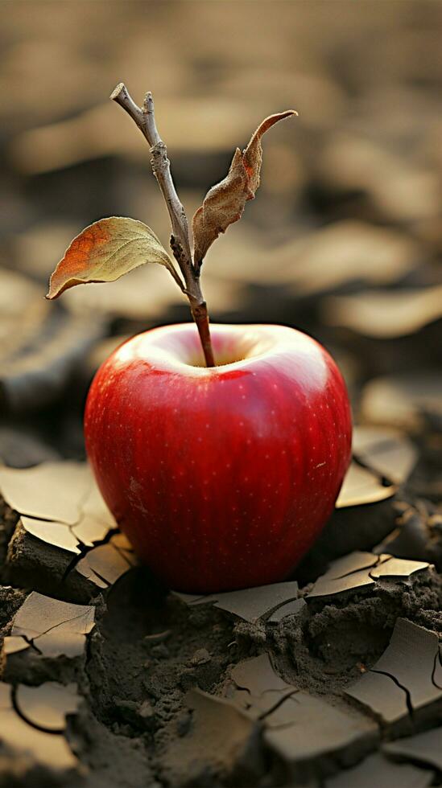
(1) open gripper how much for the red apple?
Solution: 8 cm
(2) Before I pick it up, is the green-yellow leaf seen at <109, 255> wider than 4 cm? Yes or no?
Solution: no
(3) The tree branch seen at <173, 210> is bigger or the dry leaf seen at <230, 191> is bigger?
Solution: the tree branch
